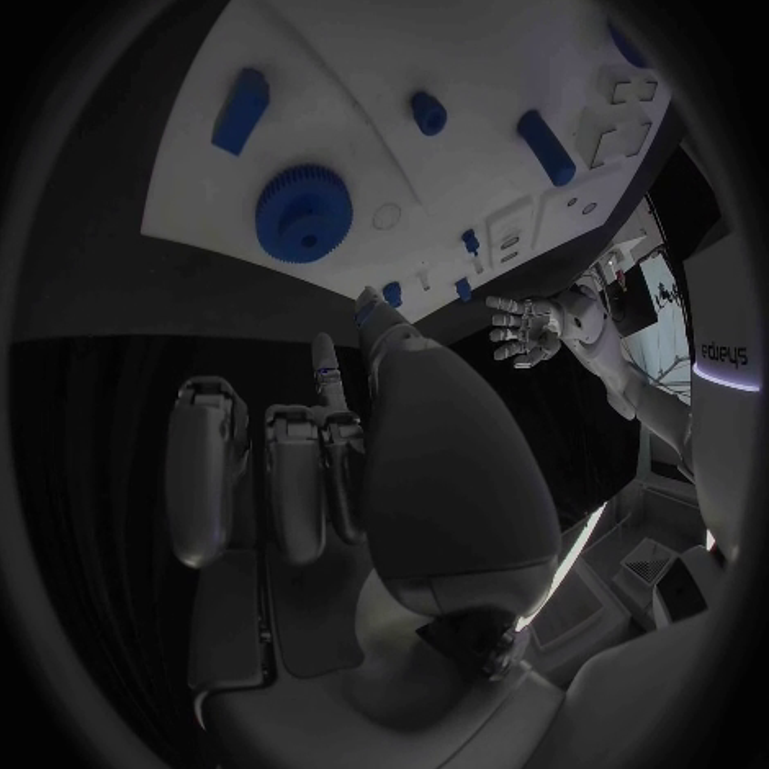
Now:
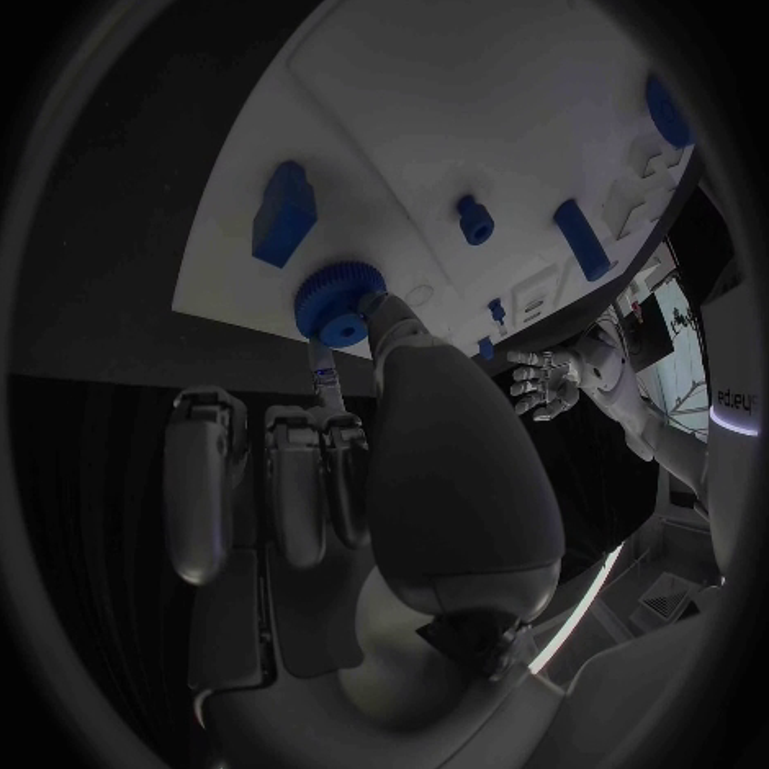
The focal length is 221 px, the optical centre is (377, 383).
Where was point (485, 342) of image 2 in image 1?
[462, 284]
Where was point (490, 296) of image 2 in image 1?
[463, 227]
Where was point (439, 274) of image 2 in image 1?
[405, 190]
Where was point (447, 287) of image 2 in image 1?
[415, 207]
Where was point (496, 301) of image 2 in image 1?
[470, 233]
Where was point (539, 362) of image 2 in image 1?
[519, 310]
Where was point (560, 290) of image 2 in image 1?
[537, 229]
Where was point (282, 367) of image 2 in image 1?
[251, 303]
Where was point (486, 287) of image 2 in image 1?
[457, 209]
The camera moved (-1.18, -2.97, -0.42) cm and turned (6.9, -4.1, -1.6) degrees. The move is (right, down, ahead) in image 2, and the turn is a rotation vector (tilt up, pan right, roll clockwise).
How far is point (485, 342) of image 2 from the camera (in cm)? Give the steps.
Match in image 1: (462, 284)
Lens distortion: too large to triangulate
Depth by eye: about 30.3 cm
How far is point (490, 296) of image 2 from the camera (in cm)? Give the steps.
Match in image 1: (463, 227)
Lens distortion: too large to triangulate
Depth by eye: about 19.9 cm
